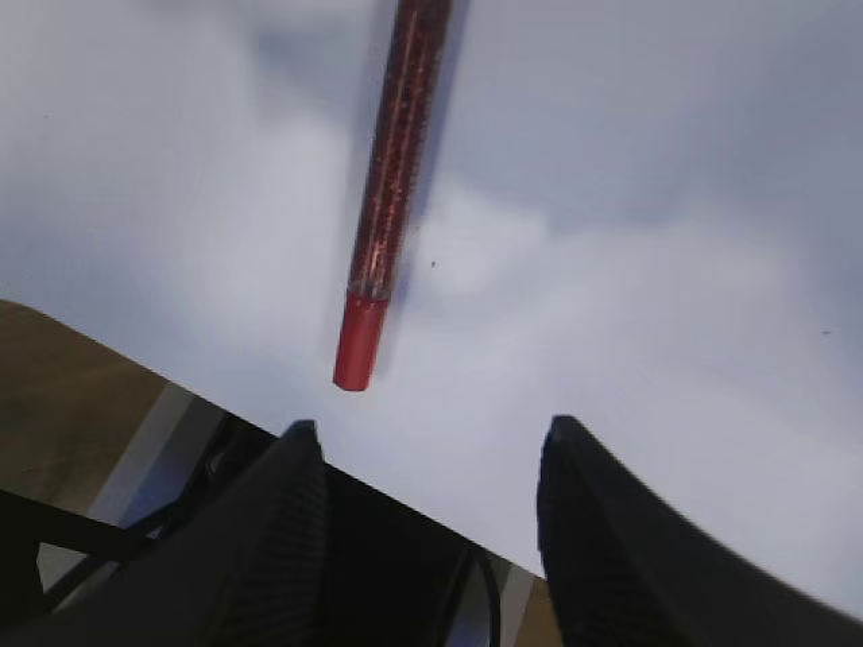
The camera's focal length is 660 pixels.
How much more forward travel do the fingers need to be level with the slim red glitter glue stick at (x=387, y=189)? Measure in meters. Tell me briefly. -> 0.084 m along the approach axis.
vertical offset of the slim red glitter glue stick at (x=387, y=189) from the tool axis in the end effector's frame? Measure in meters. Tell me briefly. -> Approximately 0.024 m up.
